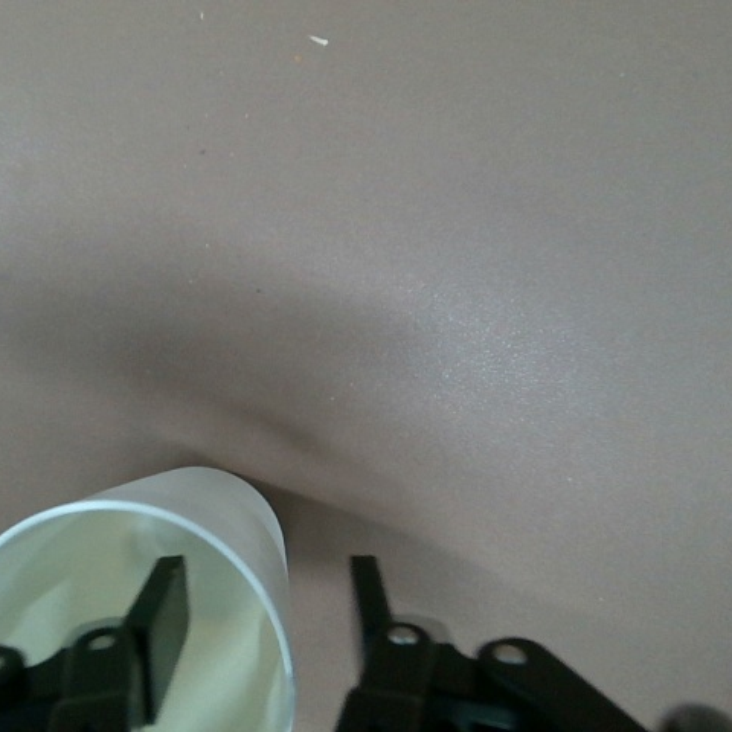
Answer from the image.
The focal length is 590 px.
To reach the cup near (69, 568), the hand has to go left.
